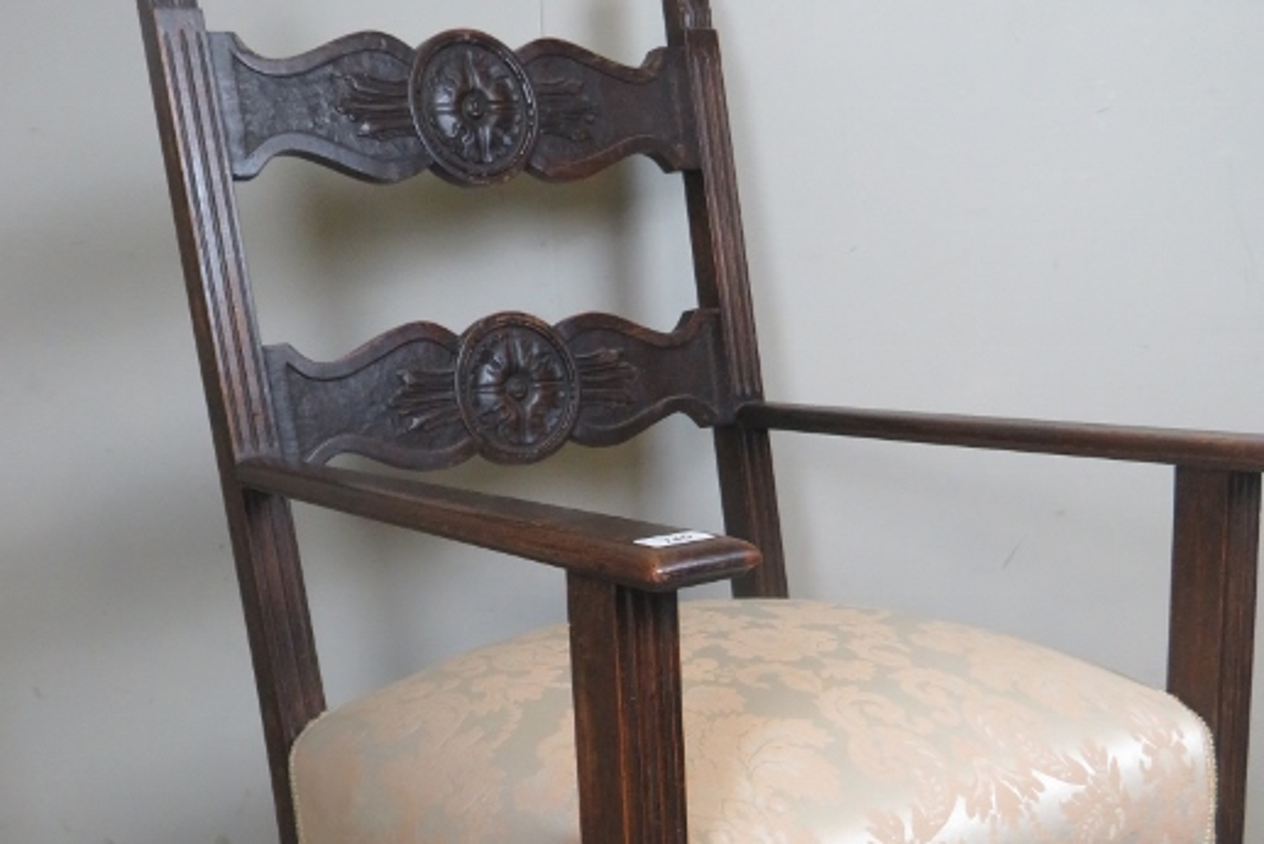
Prompt: So how far away from us is the seat cushion in this picture? In cm, please. Just the number.
Response: 159

Prompt: What's the distance to the oak chair from the camera position? In cm, please. Just the number.
Response: 164

